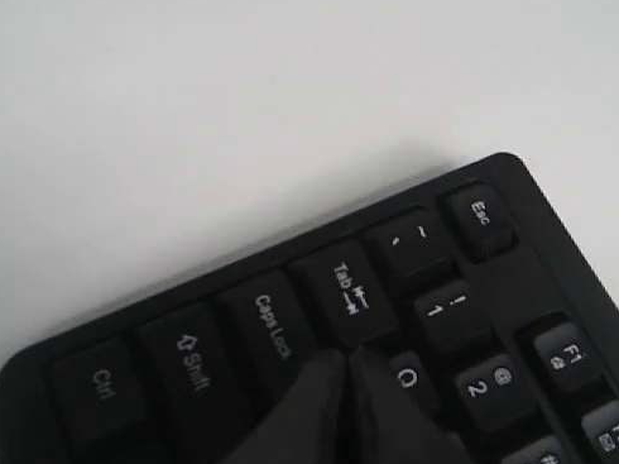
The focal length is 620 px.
<question>Question for the scene: gripper goes 2.4 centimetres ahead in its facing direction — is the keyboard @ column 457, row 276 still beyond it?</question>
<answer>Yes.</answer>
<question>which direction should the robot hand go, and how much, to face the keyboard @ column 457, row 276 straight on</question>
<answer>Right: 2.7 centimetres, then up: 1.7 centimetres.</answer>
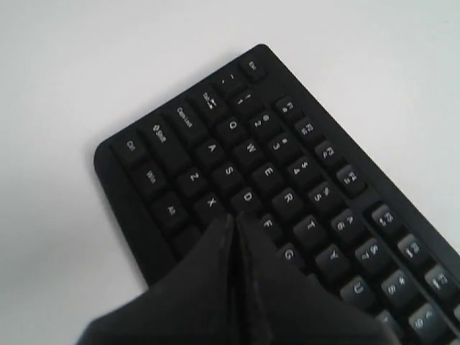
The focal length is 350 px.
<question>Question for the scene: gripper goes 8 centimetres ahead in its facing direction — is the keyboard @ column 243, row 143 still beyond it?</question>
<answer>Yes.</answer>
<question>which direction should the robot hand go, and how much, to face the keyboard @ column 243, row 143 straight on</question>
<answer>Right: 0.8 centimetres, then up: 0.7 centimetres.</answer>
